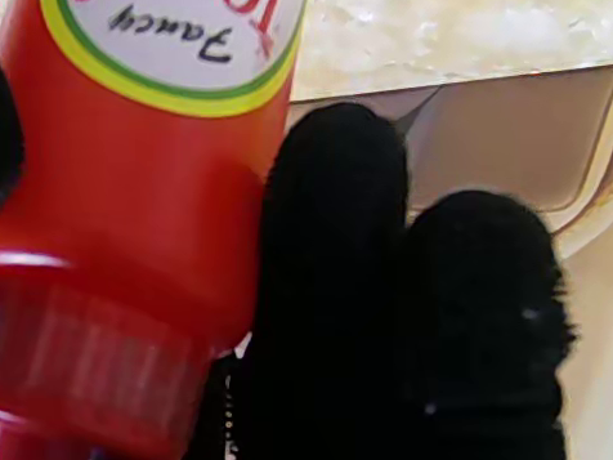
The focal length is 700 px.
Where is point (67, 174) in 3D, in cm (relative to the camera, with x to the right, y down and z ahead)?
(-3.2, -0.8, 9.1)

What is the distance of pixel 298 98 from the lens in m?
0.497

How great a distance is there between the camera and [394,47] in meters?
0.425

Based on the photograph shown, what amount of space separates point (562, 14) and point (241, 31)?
11.85 inches

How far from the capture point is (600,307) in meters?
0.338

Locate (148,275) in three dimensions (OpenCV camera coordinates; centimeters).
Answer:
(-2.1, 0.6, 9.2)

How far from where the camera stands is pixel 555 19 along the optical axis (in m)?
0.384

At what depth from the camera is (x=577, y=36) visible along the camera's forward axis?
0.390 metres

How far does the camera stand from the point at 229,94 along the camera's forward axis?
107mm

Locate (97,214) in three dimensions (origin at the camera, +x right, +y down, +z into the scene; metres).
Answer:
(-0.027, -0.002, 0.091)

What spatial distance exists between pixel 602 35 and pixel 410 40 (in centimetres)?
8.6

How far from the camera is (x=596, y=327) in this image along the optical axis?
333 mm

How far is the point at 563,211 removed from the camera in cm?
36.5

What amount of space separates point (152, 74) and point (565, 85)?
346mm

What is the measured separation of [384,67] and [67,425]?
0.384m

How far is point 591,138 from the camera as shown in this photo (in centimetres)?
38.6
